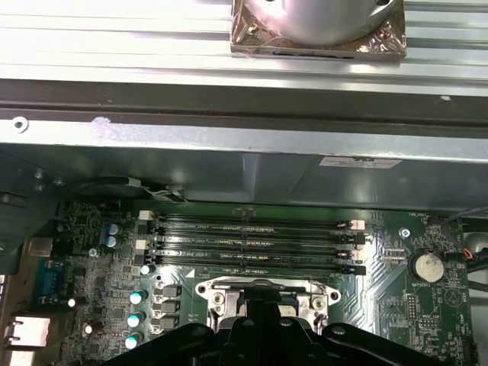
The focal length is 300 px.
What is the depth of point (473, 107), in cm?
8.2
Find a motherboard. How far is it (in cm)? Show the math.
Position in the image: (136, 266)
Opposite edges: (38, 282), (467, 282)
Size in pixels = 467 - 38 = 429 px
Actual size: about 30.7 cm
Distance = focal length * actual size / size in pixels = 300 * 30.7 / 429 = 21.5 cm
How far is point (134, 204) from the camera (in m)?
0.233
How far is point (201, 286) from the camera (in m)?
0.217
